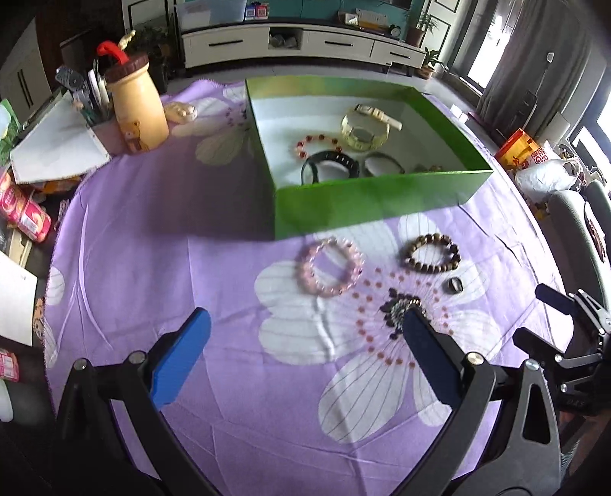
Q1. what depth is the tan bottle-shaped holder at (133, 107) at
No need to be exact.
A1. 20 centimetres

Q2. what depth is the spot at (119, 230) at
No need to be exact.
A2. 20 centimetres

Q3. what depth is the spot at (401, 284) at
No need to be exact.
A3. 21 centimetres

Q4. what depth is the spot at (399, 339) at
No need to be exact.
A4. 19 centimetres

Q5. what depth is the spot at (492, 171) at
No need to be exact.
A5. 21 centimetres

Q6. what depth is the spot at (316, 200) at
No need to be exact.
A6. 18 centimetres

